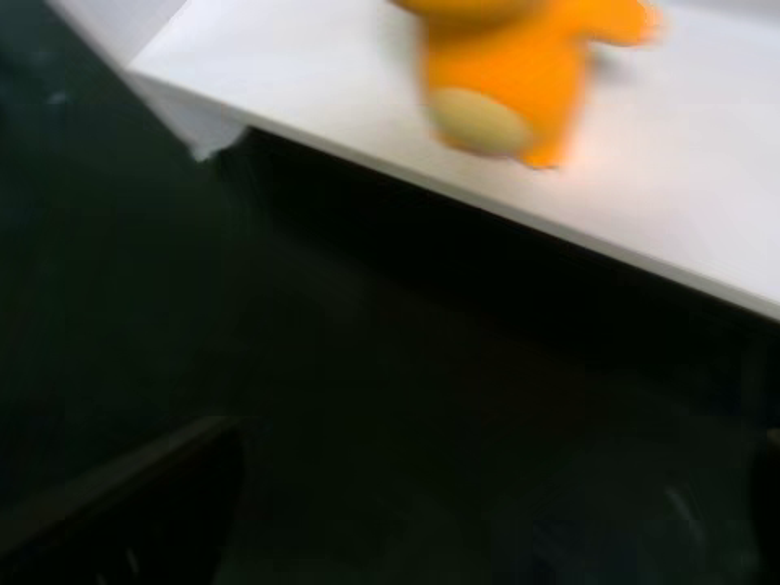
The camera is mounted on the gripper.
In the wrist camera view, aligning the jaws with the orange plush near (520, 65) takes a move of one centimetre to the right and six centimetres up.
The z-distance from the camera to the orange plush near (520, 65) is eighteen centimetres.
